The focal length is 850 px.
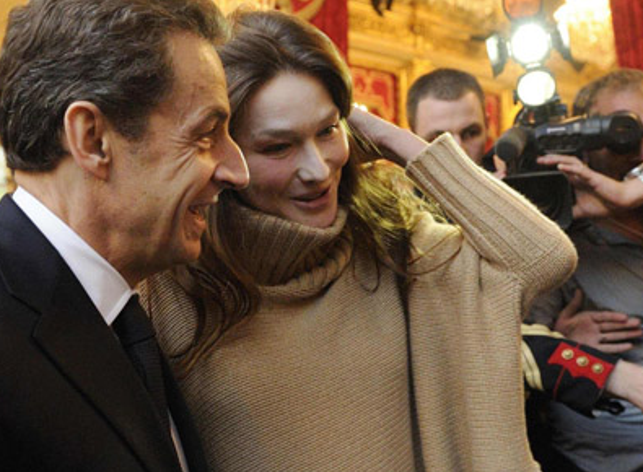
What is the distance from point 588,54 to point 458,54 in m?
2.46

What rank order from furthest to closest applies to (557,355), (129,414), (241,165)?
(557,355), (241,165), (129,414)

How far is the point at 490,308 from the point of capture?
1155mm

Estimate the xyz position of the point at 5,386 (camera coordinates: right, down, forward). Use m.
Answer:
(-0.26, 0.12, 0.71)

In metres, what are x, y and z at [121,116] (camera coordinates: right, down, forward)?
(-0.19, -0.12, 0.82)

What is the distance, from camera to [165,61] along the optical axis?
0.84 metres

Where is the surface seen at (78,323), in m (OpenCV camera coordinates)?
(-0.23, 0.08, 0.80)

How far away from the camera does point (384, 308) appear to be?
116 centimetres

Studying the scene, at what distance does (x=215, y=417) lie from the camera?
1031 mm

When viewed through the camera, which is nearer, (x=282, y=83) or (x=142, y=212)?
(x=142, y=212)

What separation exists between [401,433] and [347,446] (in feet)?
0.32

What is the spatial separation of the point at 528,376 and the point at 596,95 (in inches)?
31.4

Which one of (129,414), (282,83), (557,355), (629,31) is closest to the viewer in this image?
(129,414)

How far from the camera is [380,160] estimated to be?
4.33 ft

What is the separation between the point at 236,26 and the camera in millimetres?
1156

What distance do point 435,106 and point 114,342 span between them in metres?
1.51

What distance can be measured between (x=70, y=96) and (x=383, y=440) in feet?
1.91

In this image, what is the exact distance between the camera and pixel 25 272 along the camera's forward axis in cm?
80

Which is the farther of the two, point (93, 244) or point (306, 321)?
point (306, 321)

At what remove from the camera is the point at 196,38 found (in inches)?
34.6

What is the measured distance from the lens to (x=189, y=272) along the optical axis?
3.54 feet

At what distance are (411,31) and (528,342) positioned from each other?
26.2 ft

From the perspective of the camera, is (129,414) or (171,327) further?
(171,327)
